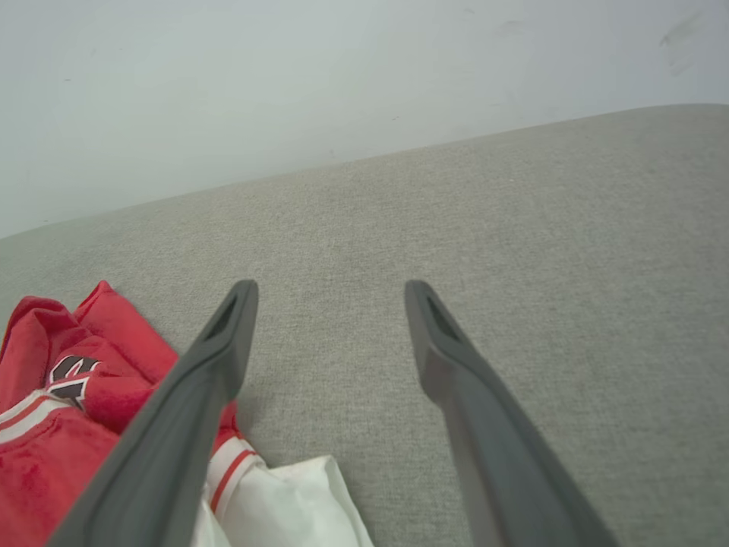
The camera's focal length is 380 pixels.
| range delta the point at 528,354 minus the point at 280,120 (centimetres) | -36 |
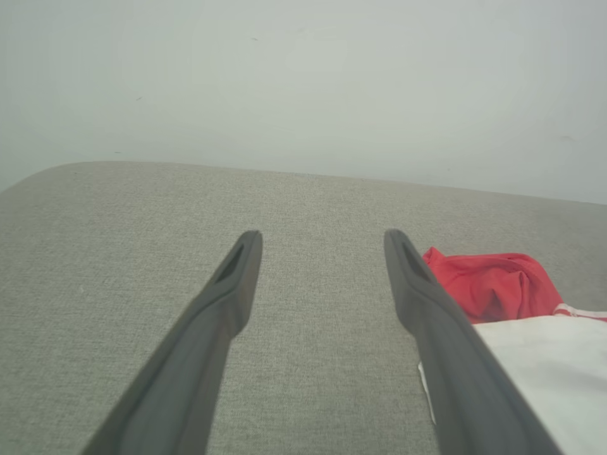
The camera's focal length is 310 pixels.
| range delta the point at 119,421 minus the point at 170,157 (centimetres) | -58 |
